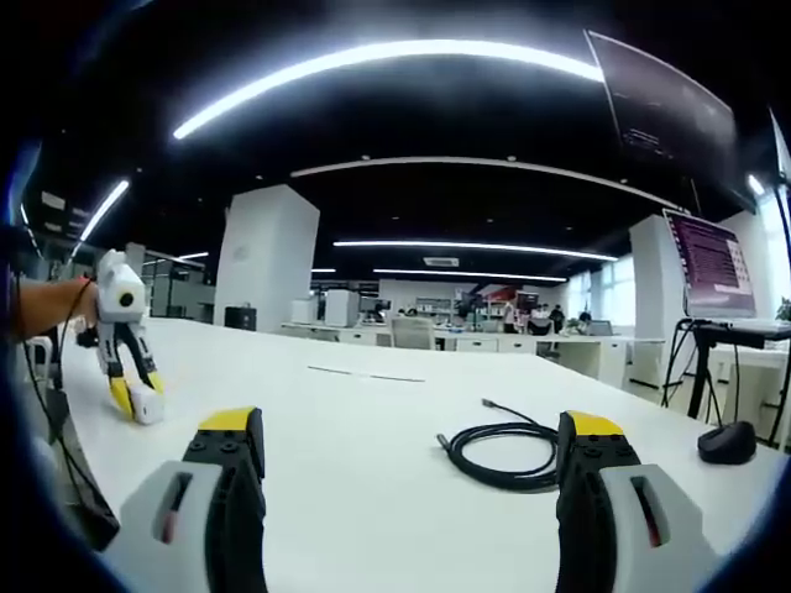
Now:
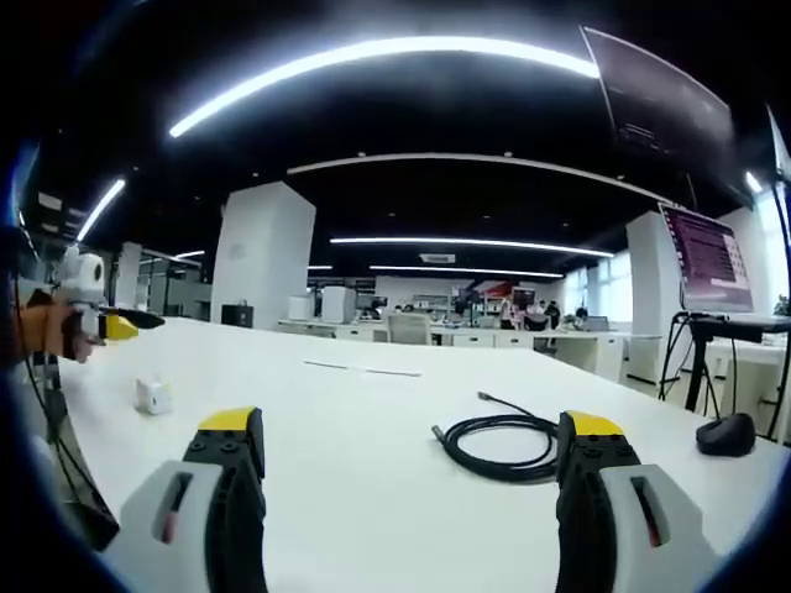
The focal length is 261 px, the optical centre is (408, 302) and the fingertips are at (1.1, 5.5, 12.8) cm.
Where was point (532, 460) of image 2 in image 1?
[535, 468]
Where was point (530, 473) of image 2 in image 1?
[534, 482]
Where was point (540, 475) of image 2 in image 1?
[544, 484]
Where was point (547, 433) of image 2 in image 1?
[550, 441]
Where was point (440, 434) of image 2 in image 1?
[445, 442]
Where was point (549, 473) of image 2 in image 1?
[553, 482]
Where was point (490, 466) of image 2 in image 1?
[494, 474]
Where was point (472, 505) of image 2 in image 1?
[476, 513]
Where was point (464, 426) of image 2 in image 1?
[468, 434]
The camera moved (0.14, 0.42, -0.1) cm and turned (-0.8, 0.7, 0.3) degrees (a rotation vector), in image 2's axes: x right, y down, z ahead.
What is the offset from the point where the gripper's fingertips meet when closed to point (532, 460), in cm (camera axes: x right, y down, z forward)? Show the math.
In image 1: (535, 468)
Lens distortion: too large to triangulate
Depth ≈ 18.4 cm
Right of the camera ≈ 11.1 cm
Down from the camera ≈ 14.2 cm
Offset = (right, down, depth) - fingertips = (11.1, 14.2, 18.4) - (1.1, 5.5, 12.8) = (10.0, 8.7, 5.6) cm
Between the fingers? no
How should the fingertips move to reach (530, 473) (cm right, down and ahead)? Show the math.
In image 1: (534, 482)
Lens distortion: too large to triangulate
Depth ≈ 16.3 cm
Right of the camera ≈ 10.0 cm
Down from the camera ≈ 14.1 cm
Offset = (right, down, depth) - fingertips = (10.0, 14.1, 16.3) - (1.1, 5.5, 12.8) = (8.9, 8.6, 3.5) cm
Between the fingers? no
